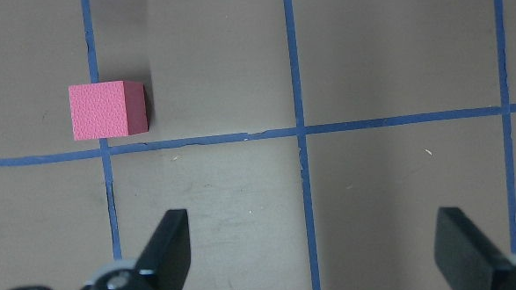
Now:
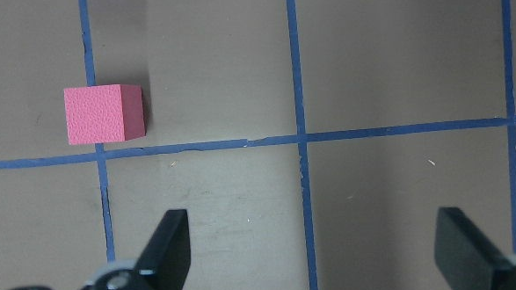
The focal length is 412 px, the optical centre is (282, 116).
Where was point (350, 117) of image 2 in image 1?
[347, 109]
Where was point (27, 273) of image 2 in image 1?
[36, 268]
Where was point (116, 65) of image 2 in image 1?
[119, 63]
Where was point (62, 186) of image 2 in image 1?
[69, 182]
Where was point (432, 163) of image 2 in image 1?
[429, 152]
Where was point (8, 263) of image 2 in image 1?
[17, 258]
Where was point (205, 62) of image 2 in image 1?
[205, 59]
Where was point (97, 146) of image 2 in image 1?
[101, 141]
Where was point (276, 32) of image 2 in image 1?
[274, 28]
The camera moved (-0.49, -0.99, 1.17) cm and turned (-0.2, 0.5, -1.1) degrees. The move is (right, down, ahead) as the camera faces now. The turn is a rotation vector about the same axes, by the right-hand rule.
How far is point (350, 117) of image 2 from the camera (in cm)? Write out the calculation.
Match in image 1: (347, 109)
Lens distortion: small
With the camera's turn undone = (347, 109) rotated by (0.2, -0.5, 1.1) degrees = (343, 109)
Disparity in y = 109 − 117 = -8 px, too small to triangulate
Estimated depth ≈ 47.5 cm
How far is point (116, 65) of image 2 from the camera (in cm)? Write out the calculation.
Match in image 1: (119, 63)
Lens distortion: small
With the camera's turn undone = (119, 63) rotated by (0.2, -0.5, 1.1) degrees = (116, 58)
Disparity in y = 58 − 65 = -7 px, too small to triangulate
Estimated depth ≈ 47.9 cm
